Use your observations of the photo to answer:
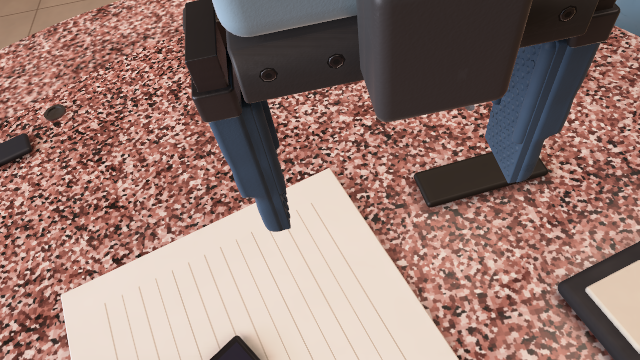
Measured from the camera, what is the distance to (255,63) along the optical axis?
11.9cm

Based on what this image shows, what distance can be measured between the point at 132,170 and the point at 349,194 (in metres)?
0.258

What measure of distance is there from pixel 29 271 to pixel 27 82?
321 mm

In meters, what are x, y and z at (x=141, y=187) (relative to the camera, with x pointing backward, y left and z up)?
(-0.540, 0.203, -0.009)

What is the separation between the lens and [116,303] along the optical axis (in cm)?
45.5

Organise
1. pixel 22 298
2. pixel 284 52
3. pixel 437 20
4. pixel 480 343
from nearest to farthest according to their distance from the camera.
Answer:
pixel 437 20
pixel 284 52
pixel 480 343
pixel 22 298

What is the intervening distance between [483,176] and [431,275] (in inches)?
4.75

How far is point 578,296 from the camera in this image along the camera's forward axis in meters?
0.398

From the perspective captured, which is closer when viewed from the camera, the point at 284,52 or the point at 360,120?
the point at 284,52

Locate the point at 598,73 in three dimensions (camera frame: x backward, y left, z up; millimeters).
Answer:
(-561, -328, 126)

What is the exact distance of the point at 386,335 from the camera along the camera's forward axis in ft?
1.339

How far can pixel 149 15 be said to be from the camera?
0.742 metres

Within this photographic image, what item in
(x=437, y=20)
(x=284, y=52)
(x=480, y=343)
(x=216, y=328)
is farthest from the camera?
(x=216, y=328)

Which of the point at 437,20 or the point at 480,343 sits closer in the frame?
the point at 437,20

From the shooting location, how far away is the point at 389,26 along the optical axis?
9.0 centimetres

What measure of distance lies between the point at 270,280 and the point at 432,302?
15.0 centimetres

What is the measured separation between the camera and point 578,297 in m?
0.397

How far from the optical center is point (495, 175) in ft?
1.586

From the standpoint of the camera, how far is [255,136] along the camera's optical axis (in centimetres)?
15.5

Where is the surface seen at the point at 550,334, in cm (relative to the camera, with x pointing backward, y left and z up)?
(-39.6, -19.2, -12.8)

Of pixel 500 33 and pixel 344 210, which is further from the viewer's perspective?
pixel 344 210

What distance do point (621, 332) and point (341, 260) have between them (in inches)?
9.27

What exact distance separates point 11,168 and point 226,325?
14.19 inches
